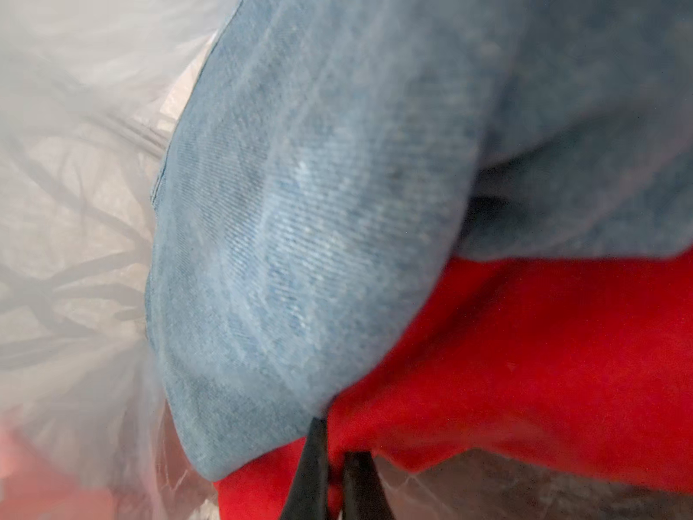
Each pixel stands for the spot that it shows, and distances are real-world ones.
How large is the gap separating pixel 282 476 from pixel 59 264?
48.5cm

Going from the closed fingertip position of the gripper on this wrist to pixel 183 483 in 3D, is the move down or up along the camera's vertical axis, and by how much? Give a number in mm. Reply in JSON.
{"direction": "down", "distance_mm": 118}

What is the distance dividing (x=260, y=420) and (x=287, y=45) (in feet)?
0.371

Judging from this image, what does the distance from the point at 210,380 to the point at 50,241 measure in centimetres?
46.1

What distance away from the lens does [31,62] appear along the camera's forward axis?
40.2cm

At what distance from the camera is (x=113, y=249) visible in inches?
17.69

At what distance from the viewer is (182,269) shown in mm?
136

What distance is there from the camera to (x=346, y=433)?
0.245 ft

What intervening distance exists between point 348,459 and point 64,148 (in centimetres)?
59.8

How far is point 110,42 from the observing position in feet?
1.310

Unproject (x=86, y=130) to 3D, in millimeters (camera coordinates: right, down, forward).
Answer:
(-425, -197, 455)

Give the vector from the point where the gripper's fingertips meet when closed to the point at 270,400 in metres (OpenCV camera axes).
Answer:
(-0.021, -0.008, 0.000)

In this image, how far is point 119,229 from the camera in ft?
1.518

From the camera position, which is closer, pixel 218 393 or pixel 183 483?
pixel 218 393

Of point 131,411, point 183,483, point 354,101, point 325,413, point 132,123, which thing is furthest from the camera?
point 132,123

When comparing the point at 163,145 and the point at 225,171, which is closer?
the point at 225,171

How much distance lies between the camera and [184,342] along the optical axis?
0.430ft

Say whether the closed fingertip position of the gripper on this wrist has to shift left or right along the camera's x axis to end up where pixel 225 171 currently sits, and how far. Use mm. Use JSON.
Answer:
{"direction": "left", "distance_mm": 40}

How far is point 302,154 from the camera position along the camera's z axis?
60 mm

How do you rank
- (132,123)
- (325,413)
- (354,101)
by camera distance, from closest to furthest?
(354,101), (325,413), (132,123)

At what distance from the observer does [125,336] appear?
17.08 inches

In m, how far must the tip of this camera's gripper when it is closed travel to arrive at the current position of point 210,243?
0.077

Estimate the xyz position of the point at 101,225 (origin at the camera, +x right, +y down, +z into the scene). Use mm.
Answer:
(-390, -52, 444)

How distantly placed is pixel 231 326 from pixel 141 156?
571 millimetres

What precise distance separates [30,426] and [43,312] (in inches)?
5.21

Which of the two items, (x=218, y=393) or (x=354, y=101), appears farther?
(x=218, y=393)

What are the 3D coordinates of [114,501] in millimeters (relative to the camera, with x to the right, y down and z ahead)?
(-240, 232, 288)
